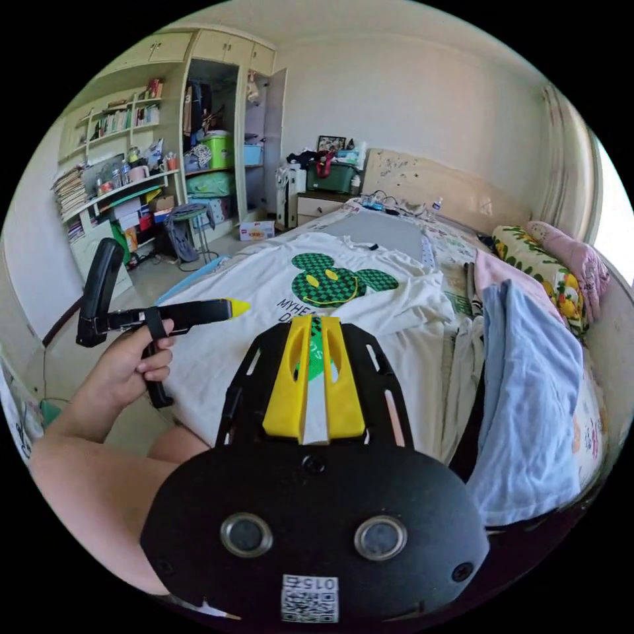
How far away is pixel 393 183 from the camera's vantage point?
1936mm

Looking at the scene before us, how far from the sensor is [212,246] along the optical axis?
7.260 ft

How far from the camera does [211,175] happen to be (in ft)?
5.970

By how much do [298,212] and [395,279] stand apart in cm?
210.5

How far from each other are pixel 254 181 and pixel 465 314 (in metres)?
3.638

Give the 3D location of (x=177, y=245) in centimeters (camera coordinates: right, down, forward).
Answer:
(-160.0, -88.3, 164.5)

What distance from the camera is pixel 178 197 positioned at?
1.584 metres

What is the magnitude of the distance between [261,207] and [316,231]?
2808 millimetres

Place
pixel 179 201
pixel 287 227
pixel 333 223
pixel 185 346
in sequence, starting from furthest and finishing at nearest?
1. pixel 287 227
2. pixel 179 201
3. pixel 333 223
4. pixel 185 346

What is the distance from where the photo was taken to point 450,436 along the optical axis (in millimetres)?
248

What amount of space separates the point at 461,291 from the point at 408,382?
556mm

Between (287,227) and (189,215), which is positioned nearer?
(189,215)

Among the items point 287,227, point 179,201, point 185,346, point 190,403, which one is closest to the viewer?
point 190,403

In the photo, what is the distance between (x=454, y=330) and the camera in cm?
45.6

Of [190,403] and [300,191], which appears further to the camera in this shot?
[300,191]

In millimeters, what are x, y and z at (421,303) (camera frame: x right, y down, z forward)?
(294, -58, 486)

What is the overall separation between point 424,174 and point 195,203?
2746 mm

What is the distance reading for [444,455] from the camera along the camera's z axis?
22.3cm

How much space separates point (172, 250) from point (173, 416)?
245.2cm

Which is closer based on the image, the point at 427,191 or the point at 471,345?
the point at 471,345

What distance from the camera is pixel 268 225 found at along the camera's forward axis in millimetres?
2250

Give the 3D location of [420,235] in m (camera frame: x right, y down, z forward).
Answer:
(0.728, -0.632, 1.140)

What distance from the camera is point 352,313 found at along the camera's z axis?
0.455m
